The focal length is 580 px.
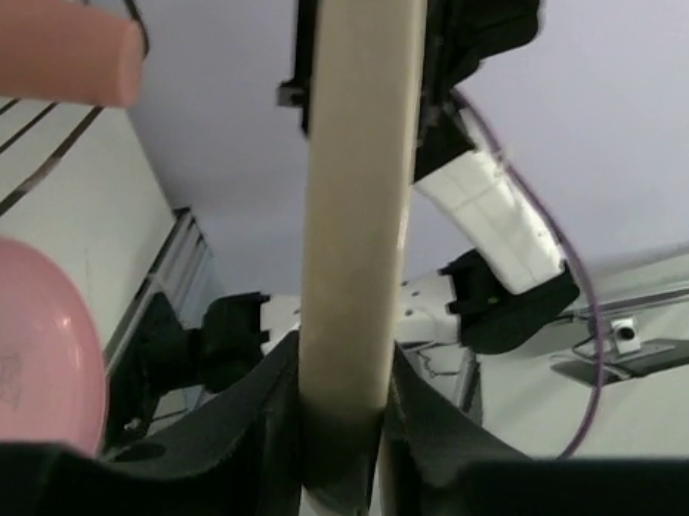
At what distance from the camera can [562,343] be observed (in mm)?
967

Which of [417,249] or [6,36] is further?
[417,249]

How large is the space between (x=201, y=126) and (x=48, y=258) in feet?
1.185

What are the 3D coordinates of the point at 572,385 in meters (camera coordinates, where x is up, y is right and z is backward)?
(-0.237, 0.426, -1.056)

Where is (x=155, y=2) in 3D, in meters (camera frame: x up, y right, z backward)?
(0.306, -0.225, -0.704)

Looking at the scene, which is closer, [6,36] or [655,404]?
[6,36]

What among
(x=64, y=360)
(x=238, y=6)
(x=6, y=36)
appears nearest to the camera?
(x=6, y=36)

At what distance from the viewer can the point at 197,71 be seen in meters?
0.750

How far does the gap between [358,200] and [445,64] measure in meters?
0.296

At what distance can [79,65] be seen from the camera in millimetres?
390

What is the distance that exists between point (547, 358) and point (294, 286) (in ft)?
1.531

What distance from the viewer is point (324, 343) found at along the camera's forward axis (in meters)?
0.105

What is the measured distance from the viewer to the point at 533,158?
2.730 ft

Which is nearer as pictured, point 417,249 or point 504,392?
point 417,249

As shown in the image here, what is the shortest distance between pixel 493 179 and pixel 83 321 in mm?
368

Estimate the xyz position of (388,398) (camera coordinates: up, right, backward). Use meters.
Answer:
(-0.026, 0.008, -0.108)

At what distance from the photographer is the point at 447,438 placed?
80mm

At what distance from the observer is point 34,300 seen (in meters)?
0.476

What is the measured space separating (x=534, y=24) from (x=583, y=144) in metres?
0.523

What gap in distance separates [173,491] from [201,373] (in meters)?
0.565

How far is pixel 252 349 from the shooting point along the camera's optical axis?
577mm

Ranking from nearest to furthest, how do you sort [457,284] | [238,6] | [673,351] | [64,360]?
[64,360]
[457,284]
[238,6]
[673,351]

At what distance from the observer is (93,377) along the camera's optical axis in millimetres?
510
